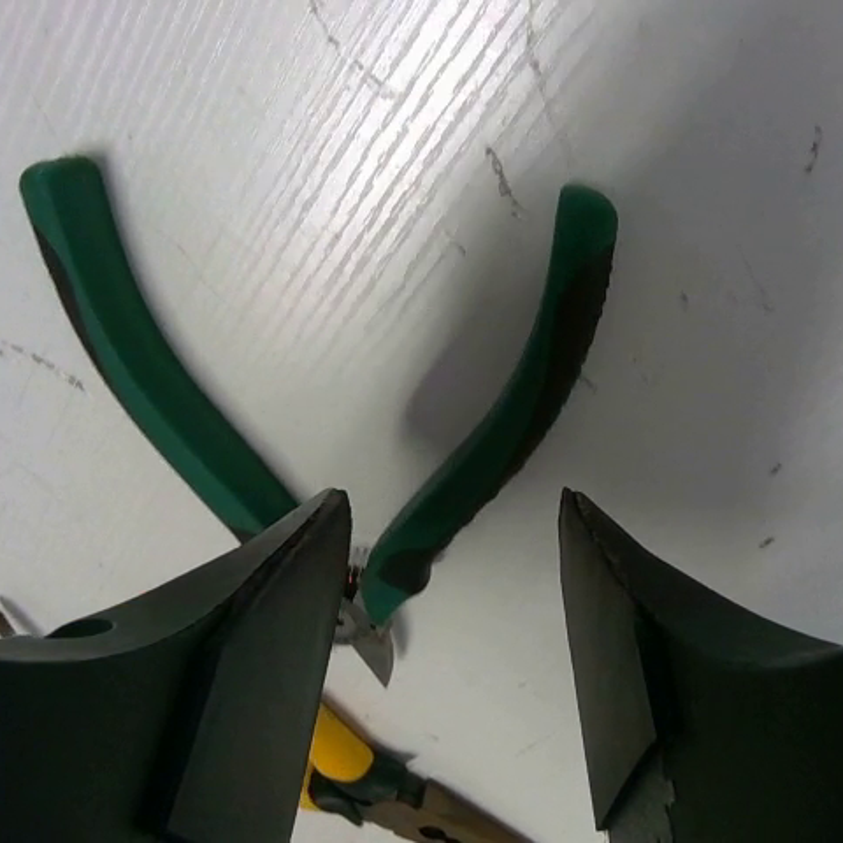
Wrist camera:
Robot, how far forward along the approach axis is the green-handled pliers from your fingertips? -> 3.3 cm
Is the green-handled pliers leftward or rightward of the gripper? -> left
